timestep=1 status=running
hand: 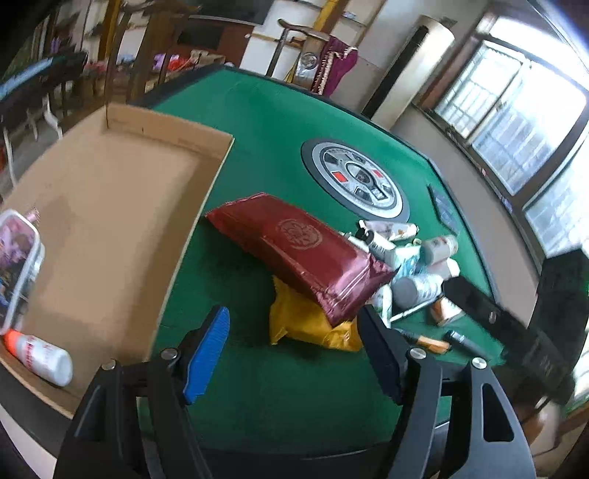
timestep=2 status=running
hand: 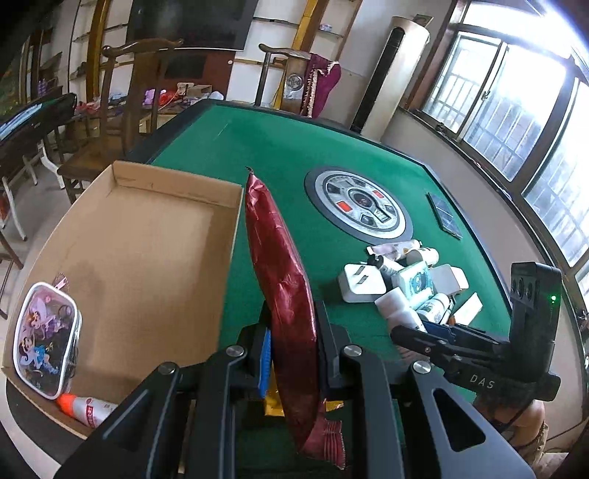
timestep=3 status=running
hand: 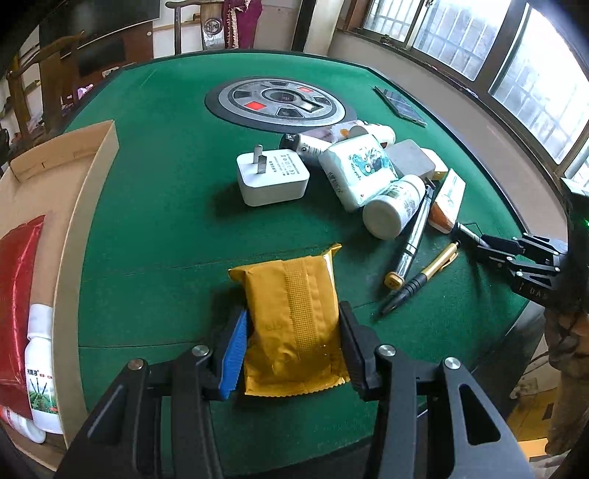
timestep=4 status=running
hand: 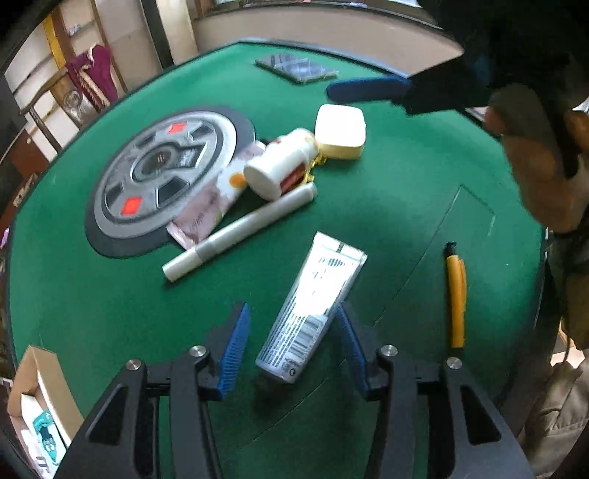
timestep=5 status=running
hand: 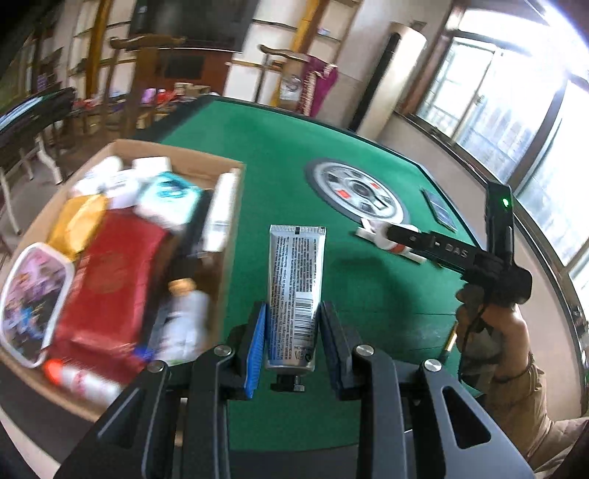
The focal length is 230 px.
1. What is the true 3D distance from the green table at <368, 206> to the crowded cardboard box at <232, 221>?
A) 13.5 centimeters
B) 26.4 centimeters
B)
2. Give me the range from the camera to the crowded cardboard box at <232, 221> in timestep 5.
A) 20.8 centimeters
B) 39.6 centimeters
A)
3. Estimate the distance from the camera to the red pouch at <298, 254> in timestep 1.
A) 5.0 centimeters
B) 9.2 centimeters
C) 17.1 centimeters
C)
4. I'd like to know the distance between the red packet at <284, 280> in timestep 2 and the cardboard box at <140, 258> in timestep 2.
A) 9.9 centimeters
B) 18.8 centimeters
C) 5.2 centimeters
B)
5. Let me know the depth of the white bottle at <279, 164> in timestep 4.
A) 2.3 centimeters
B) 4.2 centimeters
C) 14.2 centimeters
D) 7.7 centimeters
C)
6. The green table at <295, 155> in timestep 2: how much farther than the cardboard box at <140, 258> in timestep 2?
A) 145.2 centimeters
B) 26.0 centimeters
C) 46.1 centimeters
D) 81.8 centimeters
B)
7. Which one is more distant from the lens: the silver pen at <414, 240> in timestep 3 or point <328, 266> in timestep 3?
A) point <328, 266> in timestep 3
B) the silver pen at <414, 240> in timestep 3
B)
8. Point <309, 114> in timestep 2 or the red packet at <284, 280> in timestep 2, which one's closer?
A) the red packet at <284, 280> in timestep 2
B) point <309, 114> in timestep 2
A)
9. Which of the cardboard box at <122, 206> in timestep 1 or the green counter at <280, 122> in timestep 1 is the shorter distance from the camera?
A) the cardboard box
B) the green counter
A)
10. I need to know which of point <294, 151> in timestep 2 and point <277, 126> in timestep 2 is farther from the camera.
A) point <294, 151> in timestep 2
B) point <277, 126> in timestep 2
B)
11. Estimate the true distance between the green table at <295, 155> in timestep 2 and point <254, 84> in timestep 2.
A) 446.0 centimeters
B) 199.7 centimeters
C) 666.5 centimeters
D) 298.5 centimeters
B)
